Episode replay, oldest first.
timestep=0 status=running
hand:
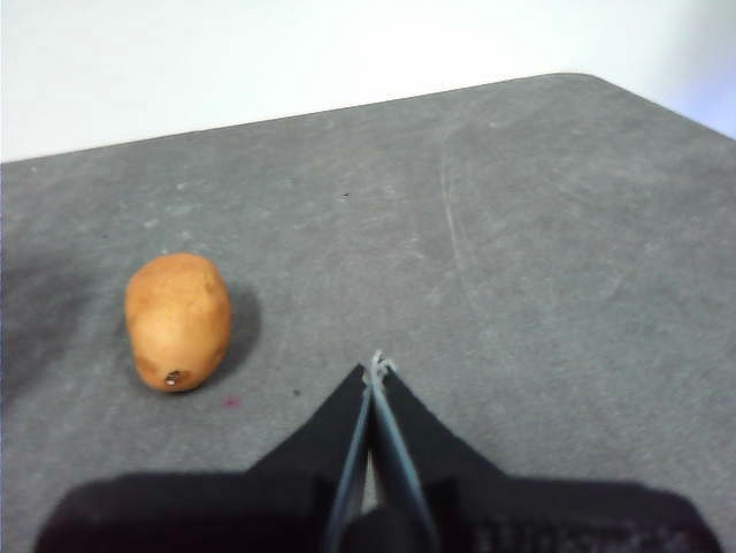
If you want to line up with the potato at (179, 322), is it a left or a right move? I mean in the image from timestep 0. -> left
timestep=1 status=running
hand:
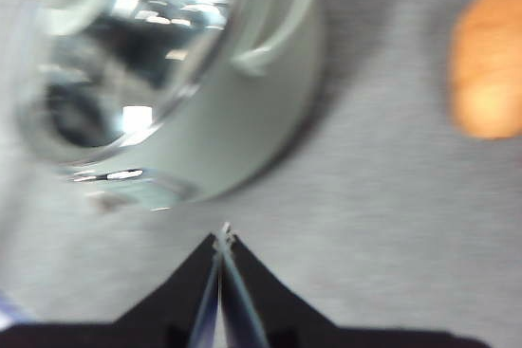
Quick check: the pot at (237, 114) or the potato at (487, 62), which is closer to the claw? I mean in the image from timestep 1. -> the pot
